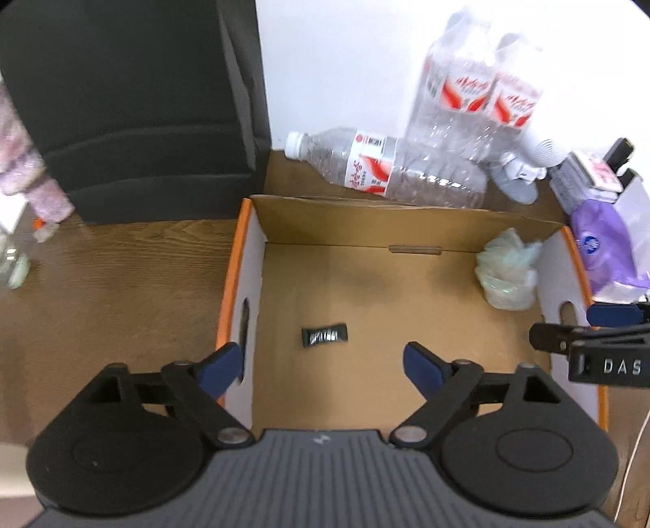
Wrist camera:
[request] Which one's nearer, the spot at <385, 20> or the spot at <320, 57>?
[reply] The spot at <385, 20> is closer.
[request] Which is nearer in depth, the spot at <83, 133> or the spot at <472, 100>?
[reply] The spot at <83, 133>.
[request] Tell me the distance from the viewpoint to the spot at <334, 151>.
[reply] Its depth is about 28.7 cm.
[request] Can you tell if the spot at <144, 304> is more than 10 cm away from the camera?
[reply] Yes
